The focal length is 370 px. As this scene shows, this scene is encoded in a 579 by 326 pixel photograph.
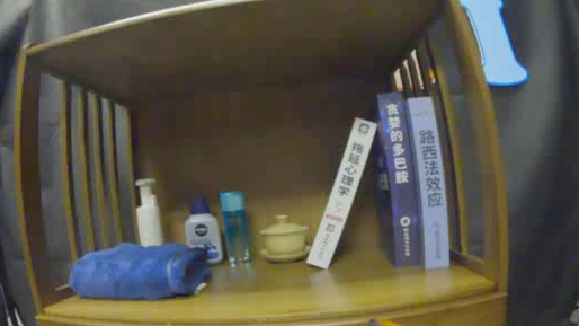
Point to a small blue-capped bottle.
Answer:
(203,228)

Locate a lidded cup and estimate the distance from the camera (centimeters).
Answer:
(284, 237), 57.9 centimeters

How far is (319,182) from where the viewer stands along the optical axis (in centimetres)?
69.7

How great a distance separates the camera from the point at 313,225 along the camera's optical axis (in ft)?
2.247

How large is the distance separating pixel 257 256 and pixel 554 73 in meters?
0.884

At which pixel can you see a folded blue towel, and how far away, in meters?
(140, 271), 0.406 meters

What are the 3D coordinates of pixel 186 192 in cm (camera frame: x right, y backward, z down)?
(-20.1, -70.0, 6.4)

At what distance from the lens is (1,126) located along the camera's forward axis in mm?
691

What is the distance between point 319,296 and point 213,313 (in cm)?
12.2

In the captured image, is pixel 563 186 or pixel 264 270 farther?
pixel 563 186

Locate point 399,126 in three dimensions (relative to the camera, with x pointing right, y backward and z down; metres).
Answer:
(0.153, -0.498, -0.059)

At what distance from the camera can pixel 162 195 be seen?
0.700m

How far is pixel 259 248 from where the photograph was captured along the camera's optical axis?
0.672 m

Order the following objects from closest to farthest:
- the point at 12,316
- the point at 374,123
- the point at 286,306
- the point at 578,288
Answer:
1. the point at 286,306
2. the point at 374,123
3. the point at 12,316
4. the point at 578,288

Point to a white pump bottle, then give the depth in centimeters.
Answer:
(149, 213), 61.3 centimeters

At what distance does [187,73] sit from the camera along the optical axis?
0.555 metres

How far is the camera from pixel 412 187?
474 mm

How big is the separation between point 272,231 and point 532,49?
82.8 centimetres

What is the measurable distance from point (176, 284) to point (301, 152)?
38.8 cm

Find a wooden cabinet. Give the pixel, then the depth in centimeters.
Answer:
[266,298], 40.8 centimeters

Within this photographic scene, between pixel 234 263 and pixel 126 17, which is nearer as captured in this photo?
pixel 234 263

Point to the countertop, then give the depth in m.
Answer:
(333, 288), 0.421 m

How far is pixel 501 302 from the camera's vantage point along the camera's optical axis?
0.312 metres
